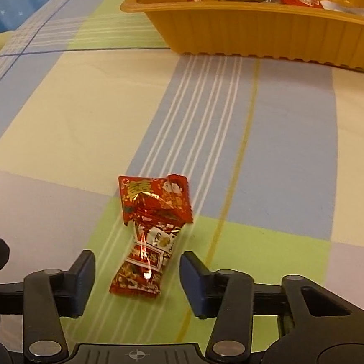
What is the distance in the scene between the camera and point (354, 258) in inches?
6.63

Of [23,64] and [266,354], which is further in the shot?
[23,64]

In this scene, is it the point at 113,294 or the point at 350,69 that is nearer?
the point at 113,294

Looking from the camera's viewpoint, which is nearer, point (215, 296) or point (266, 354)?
point (266, 354)

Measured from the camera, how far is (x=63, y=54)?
33.3 cm

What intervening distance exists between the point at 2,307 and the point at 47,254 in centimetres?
12.7

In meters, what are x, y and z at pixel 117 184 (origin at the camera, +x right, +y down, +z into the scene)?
(-0.046, 0.002, 0.221)

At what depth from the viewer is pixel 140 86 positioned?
276mm

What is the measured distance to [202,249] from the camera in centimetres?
18.7

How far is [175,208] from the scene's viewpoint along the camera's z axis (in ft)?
0.62

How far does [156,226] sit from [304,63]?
0.21m

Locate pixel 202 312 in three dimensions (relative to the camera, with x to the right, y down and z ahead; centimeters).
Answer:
(0.8, 4.2, 9.7)

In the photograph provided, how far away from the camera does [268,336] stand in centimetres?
15.0

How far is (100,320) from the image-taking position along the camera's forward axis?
0.17m

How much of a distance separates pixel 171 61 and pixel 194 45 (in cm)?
3.1

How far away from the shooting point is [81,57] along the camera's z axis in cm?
32.0

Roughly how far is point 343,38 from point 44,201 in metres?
0.28

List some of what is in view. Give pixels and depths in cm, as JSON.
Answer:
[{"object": "twisted candy", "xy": [143, 262], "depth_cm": 17.0}, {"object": "orange tray", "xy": [262, 32], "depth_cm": 23.7}, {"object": "flat red packet", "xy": [156, 201], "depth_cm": 18.8}]
